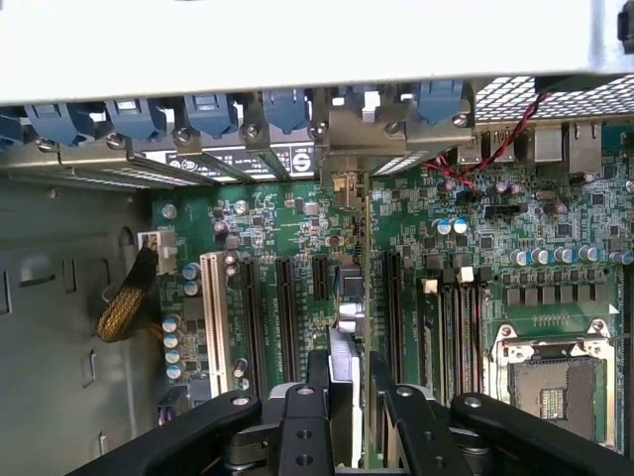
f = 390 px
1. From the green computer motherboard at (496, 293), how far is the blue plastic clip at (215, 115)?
19.5 cm
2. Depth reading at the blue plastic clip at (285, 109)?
10.1 cm
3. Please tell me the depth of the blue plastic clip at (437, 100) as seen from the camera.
10.1 cm
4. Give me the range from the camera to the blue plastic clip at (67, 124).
10.1 cm
